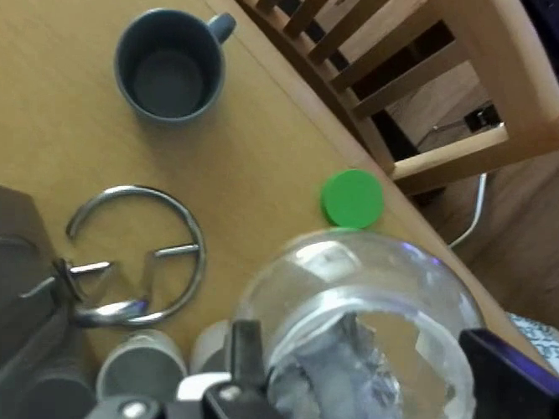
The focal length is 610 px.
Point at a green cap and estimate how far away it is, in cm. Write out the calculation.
Location: (353, 199)
Edge pixels: (319, 199), (383, 199)
Apparent size = 383 − 319 = 64 px
Physical size ≈ 6.3 cm
Depth = focal length × physical size ÷ apparent size = 610 × 6.3 ÷ 64 = 60.0 cm
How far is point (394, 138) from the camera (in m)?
1.286
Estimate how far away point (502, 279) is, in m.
1.501
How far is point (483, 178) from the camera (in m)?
1.451
